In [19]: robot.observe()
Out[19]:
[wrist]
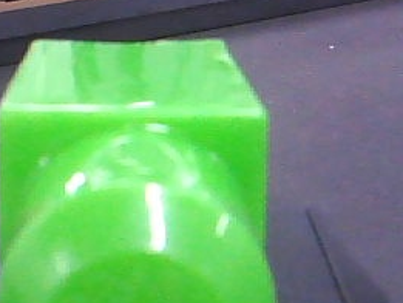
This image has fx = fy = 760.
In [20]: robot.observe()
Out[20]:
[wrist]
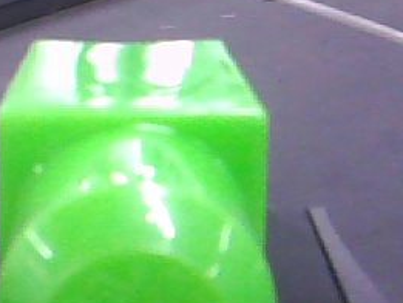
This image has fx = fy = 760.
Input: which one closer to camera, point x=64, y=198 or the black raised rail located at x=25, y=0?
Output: Point x=64, y=198
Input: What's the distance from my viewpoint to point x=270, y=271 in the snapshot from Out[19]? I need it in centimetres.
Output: Approx. 9.6cm
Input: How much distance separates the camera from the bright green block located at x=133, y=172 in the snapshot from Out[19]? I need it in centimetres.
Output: Approx. 8.6cm
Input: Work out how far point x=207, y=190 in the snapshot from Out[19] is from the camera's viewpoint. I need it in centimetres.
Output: Approx. 8.8cm
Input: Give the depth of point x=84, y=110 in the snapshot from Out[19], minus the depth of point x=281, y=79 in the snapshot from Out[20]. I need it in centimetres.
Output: -86.2cm
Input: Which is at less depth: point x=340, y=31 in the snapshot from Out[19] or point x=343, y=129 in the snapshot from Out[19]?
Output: Point x=343, y=129 in the snapshot from Out[19]
